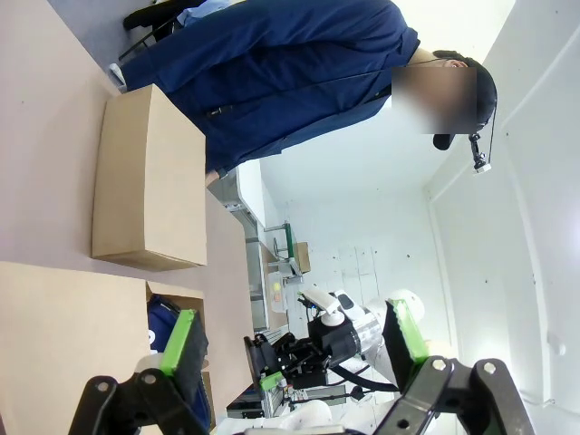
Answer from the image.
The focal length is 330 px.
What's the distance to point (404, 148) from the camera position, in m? 3.076 metres.
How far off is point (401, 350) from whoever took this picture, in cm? 10.8 centimetres.
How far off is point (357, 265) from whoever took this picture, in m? 3.736 metres.
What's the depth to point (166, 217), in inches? 16.2 inches.
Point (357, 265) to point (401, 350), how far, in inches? 146.8 inches.
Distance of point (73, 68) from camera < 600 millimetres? Yes.
